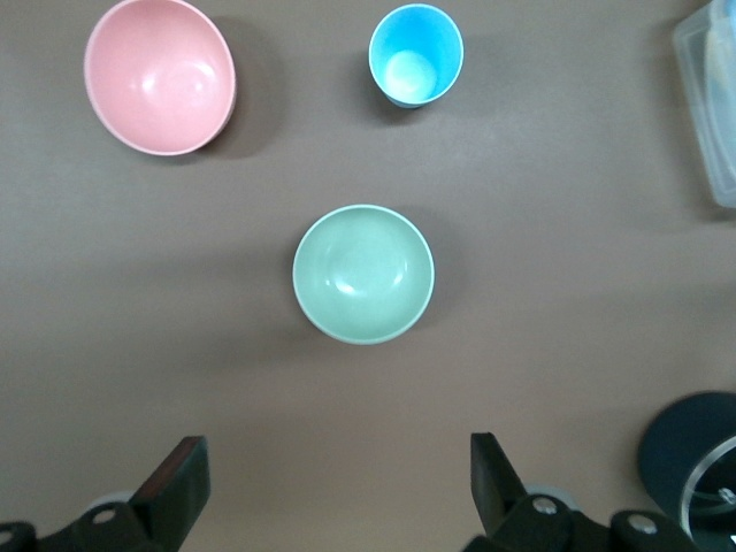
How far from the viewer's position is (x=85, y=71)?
0.403 meters

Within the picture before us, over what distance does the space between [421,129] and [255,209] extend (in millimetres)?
190

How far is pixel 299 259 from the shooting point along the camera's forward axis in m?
0.444

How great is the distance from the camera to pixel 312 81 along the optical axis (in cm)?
44.1

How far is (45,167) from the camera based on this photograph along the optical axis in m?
0.465

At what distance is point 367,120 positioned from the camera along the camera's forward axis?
44.7 cm

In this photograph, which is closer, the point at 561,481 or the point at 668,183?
the point at 668,183

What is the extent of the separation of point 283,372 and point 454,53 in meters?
0.364

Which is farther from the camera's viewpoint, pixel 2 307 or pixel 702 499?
pixel 2 307

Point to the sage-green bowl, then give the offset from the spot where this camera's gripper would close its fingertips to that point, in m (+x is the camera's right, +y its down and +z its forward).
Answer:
(365, 275), offset (0.005, -0.062, 0.305)

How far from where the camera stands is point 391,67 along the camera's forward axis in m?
0.434

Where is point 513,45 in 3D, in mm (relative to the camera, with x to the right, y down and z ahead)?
(138, -226, 429)

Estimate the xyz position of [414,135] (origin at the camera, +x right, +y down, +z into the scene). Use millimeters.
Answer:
(44, -144, 449)

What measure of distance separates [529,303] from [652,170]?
0.591 ft

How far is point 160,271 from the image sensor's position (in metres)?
0.483

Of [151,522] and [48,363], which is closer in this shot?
[151,522]

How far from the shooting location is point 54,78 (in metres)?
0.448

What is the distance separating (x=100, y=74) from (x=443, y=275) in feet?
1.264
